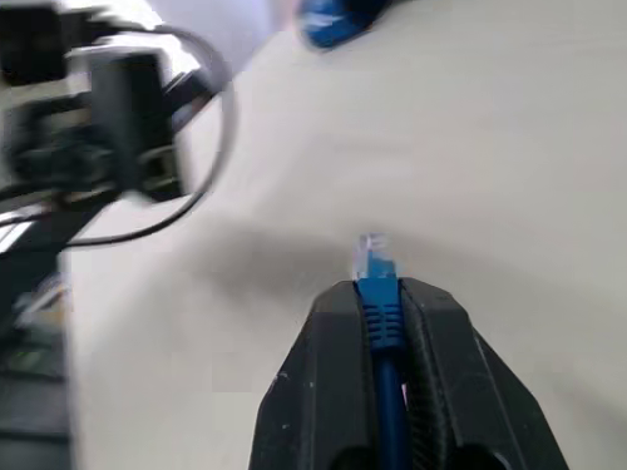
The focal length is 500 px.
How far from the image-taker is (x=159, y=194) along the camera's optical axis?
208mm

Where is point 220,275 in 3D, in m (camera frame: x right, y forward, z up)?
(-0.068, 0.366, -0.030)

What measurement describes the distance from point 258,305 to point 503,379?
253 millimetres

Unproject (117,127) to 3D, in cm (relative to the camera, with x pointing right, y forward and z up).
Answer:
(-7.9, 20.2, 4.3)

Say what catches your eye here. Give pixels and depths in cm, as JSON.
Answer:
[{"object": "plug", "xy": [369, 256], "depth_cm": 10.0}]

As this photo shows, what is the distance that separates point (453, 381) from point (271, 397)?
2.4 centimetres

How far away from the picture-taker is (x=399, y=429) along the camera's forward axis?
71 mm

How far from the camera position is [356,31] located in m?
0.559

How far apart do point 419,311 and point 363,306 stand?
12 millimetres

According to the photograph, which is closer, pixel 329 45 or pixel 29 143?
pixel 29 143

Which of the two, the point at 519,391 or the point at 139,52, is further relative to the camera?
the point at 139,52

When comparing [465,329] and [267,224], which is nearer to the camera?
[465,329]

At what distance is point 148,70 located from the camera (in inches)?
7.40

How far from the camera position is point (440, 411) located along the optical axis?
6.1 cm

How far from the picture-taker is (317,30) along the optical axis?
0.584 m

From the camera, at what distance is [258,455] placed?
0.196 feet

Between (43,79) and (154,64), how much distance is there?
10.9cm

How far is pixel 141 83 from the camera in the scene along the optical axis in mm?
188
